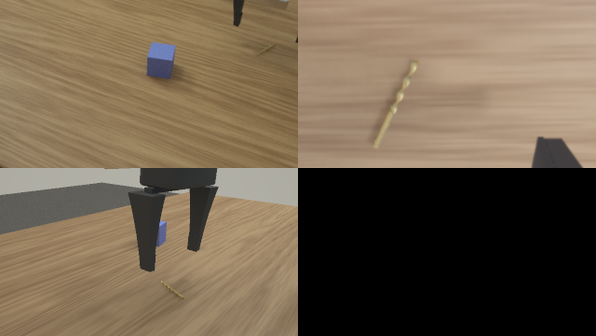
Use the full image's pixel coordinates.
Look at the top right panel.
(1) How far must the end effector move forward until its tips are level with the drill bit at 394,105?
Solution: 3.9 cm
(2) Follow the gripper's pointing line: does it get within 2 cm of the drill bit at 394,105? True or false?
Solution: true
